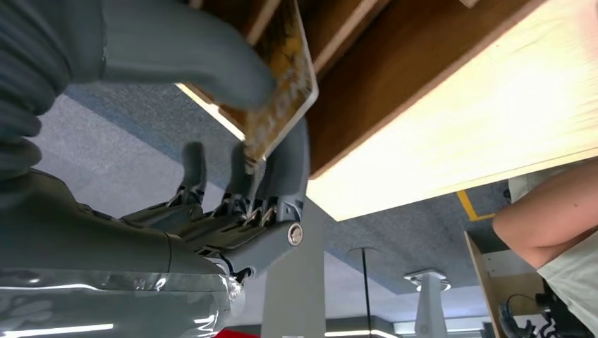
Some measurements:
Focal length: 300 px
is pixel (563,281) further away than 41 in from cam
No.
